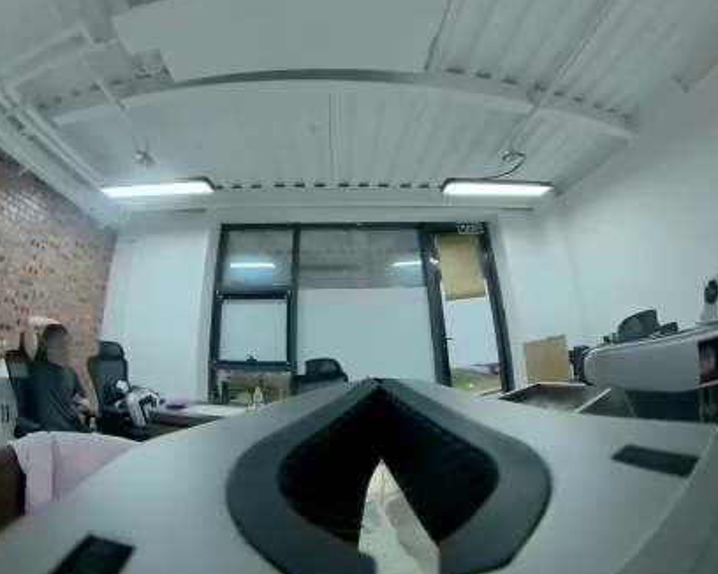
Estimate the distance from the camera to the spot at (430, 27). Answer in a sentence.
Judging by eye, the spot at (430, 27) is 3.0 feet from the camera.
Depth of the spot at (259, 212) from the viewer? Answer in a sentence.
In this image, the depth of the spot at (259, 212) is roughly 10.5 feet.
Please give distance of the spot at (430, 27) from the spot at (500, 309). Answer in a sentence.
The real-world distance between the spot at (430, 27) and the spot at (500, 309) is approximately 12.0 feet.
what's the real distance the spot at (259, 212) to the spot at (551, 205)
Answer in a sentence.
The estimated distance from the spot at (551, 205) to the spot at (259, 212) is 14.6 feet.
